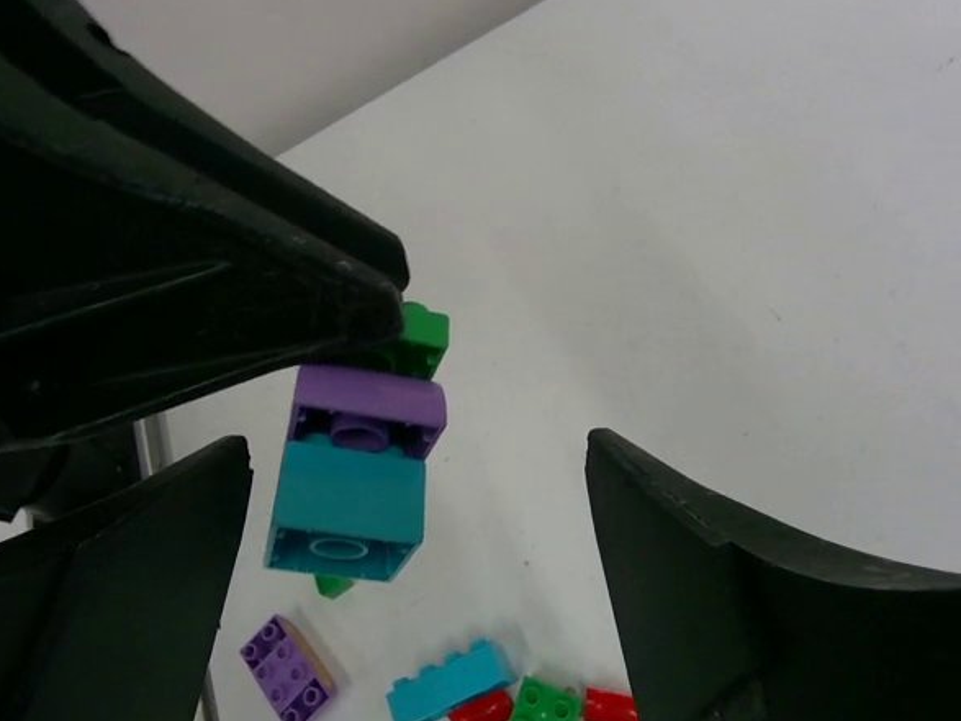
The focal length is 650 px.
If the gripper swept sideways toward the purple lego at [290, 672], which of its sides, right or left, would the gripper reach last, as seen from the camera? left
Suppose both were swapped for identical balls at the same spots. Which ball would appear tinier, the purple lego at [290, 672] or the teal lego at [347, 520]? the purple lego
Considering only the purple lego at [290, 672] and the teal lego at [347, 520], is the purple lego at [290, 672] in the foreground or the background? the background
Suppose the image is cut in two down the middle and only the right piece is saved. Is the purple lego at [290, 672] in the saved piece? no
